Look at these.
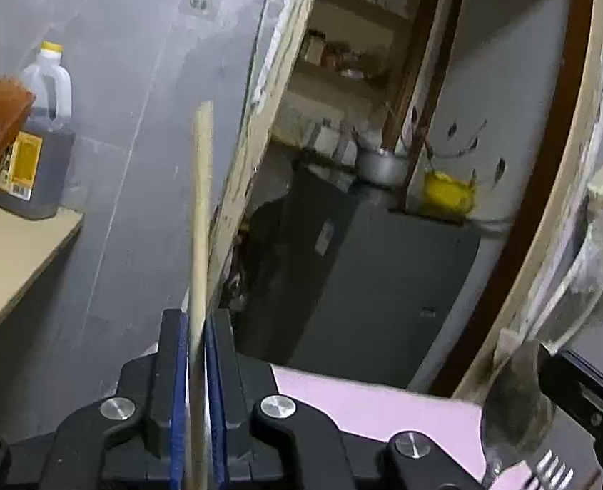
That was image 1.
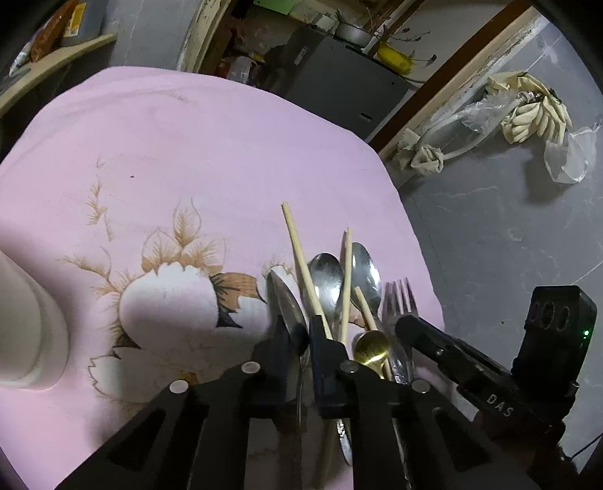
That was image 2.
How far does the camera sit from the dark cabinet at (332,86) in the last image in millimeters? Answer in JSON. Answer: {"answer_mm": 815}
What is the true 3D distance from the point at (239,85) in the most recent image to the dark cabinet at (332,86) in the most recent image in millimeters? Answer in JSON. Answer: {"answer_mm": 771}
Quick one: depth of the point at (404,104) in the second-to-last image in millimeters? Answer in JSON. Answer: {"answer_mm": 1947}
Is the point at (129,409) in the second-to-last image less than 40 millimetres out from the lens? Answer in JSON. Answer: {"answer": false}
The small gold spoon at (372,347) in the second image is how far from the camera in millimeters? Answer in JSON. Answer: {"answer_mm": 140}
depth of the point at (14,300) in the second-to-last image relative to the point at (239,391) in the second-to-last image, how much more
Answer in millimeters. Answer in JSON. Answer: {"answer_mm": 283}
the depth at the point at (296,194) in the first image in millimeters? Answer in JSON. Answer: {"answer_mm": 1523}
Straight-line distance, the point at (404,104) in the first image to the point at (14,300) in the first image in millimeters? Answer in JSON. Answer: {"answer_mm": 1894}
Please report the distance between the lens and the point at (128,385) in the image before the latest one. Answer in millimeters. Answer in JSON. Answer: {"answer_mm": 85}
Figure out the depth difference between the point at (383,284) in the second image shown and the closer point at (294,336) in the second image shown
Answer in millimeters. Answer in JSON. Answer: {"answer_mm": 91}
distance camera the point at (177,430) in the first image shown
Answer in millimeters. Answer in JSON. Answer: {"answer_mm": 77}
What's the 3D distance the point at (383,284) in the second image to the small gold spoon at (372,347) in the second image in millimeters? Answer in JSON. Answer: {"answer_mm": 68}
